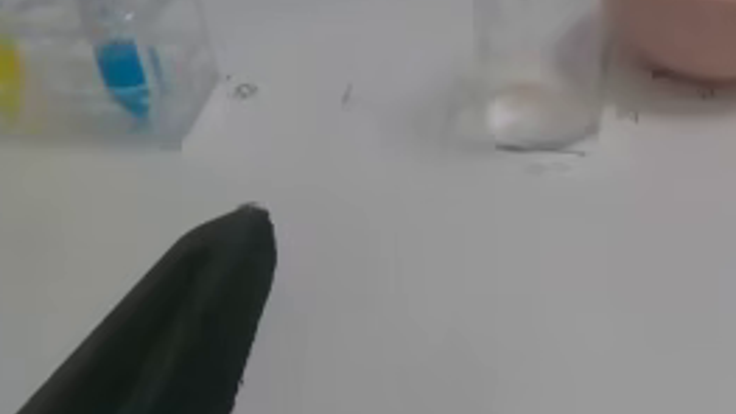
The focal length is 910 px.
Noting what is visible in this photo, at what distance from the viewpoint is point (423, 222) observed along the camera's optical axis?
46.5 centimetres

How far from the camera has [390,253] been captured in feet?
1.473

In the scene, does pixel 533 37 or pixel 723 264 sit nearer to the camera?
pixel 723 264

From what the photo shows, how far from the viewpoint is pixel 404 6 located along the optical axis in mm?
673

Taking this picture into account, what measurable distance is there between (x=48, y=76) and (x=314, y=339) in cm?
24.8

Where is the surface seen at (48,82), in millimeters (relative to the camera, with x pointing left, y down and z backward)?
(174, -68, -555)

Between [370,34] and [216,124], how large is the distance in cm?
13.8

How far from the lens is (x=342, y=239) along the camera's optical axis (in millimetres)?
461

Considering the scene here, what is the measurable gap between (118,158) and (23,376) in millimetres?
164

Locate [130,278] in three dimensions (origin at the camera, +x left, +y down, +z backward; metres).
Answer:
(0.109, 0.035, -0.454)

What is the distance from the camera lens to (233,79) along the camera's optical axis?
1.975 feet

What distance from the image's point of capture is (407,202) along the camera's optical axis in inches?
18.89

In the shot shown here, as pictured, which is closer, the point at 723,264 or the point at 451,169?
the point at 723,264

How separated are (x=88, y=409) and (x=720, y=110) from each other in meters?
0.502

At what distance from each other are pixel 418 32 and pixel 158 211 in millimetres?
235

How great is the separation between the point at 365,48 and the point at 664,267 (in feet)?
0.927

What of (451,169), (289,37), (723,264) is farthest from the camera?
(289,37)

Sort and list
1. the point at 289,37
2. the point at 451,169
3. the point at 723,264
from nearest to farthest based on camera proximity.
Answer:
the point at 723,264
the point at 451,169
the point at 289,37

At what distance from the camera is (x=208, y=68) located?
58.6 centimetres

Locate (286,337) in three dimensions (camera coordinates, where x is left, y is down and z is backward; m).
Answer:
(0.034, 0.058, -0.410)

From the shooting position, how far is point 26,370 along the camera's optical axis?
1.348 feet

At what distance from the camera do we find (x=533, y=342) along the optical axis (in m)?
0.388
